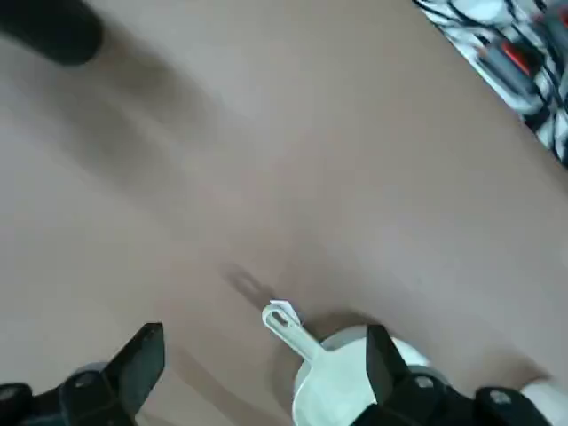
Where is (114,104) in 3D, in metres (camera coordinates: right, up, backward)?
(-0.250, 0.166, -0.499)

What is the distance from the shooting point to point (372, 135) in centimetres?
53.2

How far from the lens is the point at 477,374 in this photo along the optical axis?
0.597 meters

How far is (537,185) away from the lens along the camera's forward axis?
56.2 centimetres

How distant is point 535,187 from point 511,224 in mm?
70

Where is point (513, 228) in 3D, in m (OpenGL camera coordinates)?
(0.379, -0.018, -0.568)

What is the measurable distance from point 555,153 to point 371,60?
340mm

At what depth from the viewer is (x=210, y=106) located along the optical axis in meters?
0.510

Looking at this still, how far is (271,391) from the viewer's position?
0.573 metres

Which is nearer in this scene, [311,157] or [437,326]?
[311,157]

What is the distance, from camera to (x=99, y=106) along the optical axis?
498 millimetres

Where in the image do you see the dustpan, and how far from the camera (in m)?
[342,382], 0.574 m

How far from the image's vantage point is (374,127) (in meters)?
0.531

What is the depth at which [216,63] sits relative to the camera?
503 mm

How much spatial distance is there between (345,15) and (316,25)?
0.046 metres

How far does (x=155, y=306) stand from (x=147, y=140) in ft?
0.842

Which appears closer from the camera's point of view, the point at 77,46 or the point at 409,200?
the point at 77,46

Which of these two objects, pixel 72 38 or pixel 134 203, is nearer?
pixel 72 38
